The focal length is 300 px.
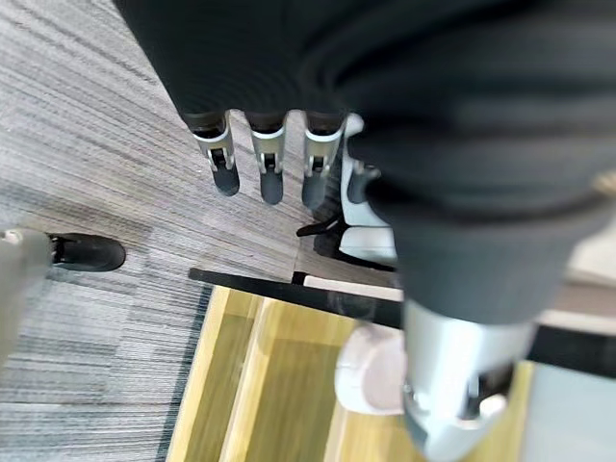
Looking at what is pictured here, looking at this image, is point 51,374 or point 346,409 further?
point 51,374

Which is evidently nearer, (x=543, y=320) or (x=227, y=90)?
(x=227, y=90)

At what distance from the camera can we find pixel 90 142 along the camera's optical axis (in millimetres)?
527

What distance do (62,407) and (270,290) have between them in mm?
455

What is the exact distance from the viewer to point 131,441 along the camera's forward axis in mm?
577

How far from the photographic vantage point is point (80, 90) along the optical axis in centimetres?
51.5

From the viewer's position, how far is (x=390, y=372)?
0.283m

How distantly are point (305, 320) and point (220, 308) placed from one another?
20.3 centimetres

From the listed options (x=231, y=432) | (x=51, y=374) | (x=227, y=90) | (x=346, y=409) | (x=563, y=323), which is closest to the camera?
(x=227, y=90)

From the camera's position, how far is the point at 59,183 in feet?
1.652

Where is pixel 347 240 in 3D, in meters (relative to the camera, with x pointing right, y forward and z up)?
(0.080, 0.705, 0.023)

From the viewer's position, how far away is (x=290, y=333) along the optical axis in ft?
1.486

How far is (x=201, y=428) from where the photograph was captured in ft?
1.840

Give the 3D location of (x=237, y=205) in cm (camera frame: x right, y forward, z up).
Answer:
(-17.5, 69.1, 10.2)

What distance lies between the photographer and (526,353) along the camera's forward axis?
6.75 inches

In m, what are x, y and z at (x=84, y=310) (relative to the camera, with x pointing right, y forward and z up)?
(-0.400, 0.529, -0.106)

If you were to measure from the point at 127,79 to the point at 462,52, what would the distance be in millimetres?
690

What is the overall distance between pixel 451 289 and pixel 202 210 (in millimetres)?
644

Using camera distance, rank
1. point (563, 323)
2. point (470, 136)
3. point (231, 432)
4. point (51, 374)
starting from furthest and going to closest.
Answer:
point (51, 374), point (231, 432), point (563, 323), point (470, 136)

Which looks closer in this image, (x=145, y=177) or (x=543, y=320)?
(x=543, y=320)

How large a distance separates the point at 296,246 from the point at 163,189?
0.340 m

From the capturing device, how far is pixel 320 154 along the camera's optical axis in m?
0.141

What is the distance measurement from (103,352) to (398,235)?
0.652 metres
